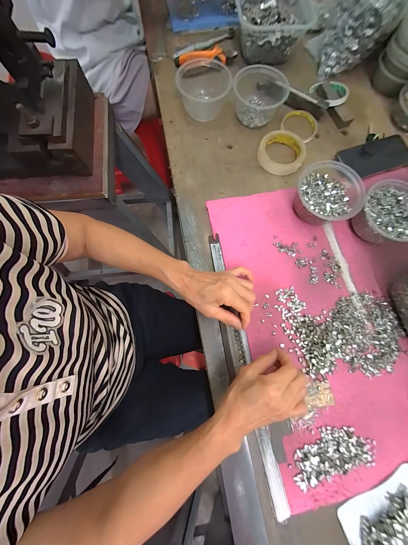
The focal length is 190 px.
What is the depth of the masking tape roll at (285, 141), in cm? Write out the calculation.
Endpoints: (257, 153), (306, 153)
True span ≈ 10.7 cm
Span in the image = 306 − 257 = 49 px
Depth = focal length × true span / span in the image = 190 × 10.7 / 49 = 41.5 cm
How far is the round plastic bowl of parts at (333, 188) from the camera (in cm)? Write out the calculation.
Endpoints: (293, 198), (365, 198)
True span ≈ 13.6 cm
Span in the image = 365 − 293 = 72 px
Depth = focal length × true span / span in the image = 190 × 13.6 / 72 = 35.9 cm
